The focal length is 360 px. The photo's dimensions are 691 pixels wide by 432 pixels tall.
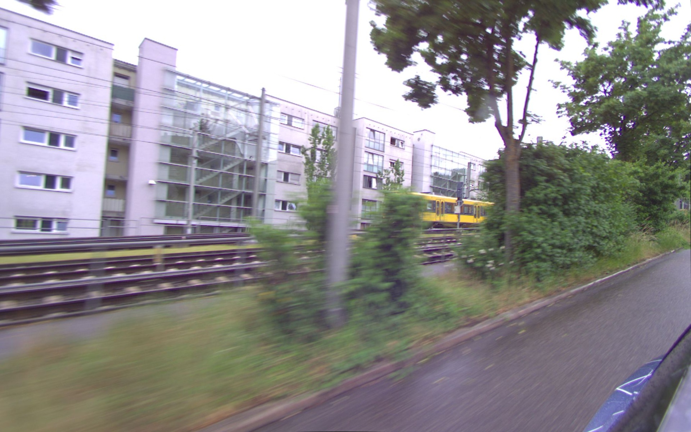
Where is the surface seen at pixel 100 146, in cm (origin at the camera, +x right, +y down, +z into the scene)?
(-1671, -438, 2485)

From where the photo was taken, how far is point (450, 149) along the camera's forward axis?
51.5m

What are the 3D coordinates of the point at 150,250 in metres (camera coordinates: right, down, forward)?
(-7.16, 1.38, 13.41)

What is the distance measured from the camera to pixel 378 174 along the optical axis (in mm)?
41375

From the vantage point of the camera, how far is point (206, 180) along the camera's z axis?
3235cm

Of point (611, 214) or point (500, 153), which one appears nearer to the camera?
point (500, 153)

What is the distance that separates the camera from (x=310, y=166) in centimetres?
3187

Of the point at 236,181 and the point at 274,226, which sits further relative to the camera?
the point at 236,181

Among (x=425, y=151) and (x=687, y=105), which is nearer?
(x=687, y=105)

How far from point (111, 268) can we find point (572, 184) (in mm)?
11277

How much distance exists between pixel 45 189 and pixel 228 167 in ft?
45.4

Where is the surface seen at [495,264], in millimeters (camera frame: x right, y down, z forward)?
(3088, 1012, 7150)

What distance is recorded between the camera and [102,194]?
27.2 meters

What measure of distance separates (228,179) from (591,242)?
3007 cm

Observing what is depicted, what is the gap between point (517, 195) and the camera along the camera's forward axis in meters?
7.59

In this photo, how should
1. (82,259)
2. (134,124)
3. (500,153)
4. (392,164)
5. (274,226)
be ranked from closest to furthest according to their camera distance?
(274,226), (500,153), (82,259), (134,124), (392,164)

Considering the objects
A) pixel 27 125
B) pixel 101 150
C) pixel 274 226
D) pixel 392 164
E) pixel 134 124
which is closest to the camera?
pixel 274 226

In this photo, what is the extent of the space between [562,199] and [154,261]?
11444 millimetres

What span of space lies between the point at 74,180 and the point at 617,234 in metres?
29.3

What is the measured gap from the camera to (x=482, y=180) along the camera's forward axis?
9.19 metres

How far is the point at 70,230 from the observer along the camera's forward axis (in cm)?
2380

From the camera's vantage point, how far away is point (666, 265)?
1060 cm

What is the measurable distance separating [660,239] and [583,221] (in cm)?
960
